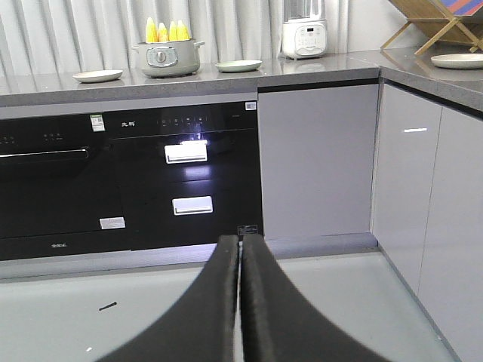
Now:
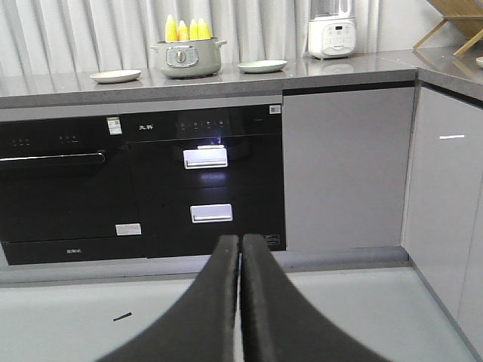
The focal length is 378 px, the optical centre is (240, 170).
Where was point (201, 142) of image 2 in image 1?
[182, 137]
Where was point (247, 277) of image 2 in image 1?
on the gripper
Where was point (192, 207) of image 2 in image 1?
[174, 200]
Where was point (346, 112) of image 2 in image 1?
[316, 108]
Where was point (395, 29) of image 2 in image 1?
[364, 30]
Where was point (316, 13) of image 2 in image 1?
[289, 16]
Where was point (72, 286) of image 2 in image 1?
[57, 280]
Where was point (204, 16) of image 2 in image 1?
[183, 18]
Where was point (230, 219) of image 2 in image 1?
[210, 210]
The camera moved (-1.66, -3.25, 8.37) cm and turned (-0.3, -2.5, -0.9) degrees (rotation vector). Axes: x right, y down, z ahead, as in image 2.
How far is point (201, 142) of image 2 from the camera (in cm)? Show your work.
Same point in image 1: (182, 137)
Lens distortion: small
Without the rotation = (182, 137) rotated by (0.3, 2.5, 0.9) degrees = (199, 134)
Parallax in y = 134 - 142 = -8 px, too small to triangulate
Estimated depth ≈ 140.5 cm
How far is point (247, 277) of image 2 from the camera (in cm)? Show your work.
Same point in image 1: it moves with the camera, so can't triangulate
Estimated depth ≈ 9.4 cm
